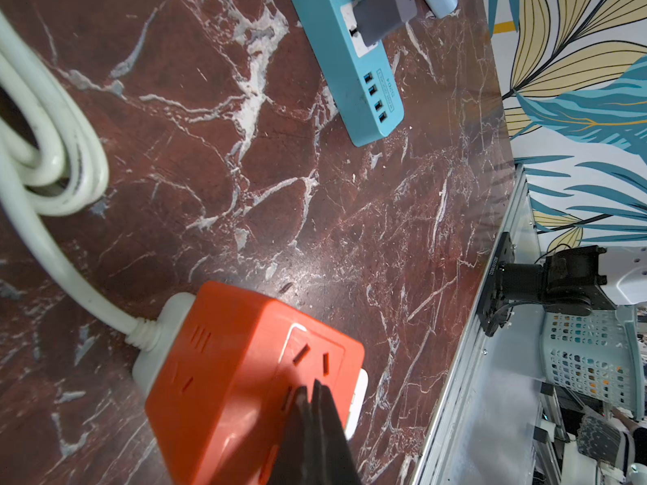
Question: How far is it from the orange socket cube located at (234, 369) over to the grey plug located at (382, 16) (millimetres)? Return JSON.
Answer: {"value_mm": 236}

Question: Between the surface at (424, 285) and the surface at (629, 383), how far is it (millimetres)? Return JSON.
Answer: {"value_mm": 662}

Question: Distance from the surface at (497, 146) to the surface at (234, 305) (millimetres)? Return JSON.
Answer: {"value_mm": 626}

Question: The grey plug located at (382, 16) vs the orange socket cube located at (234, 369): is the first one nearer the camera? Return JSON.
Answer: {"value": false}

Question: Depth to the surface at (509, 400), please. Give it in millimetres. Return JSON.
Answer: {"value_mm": 575}

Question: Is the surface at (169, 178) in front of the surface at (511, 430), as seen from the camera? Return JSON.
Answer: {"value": true}

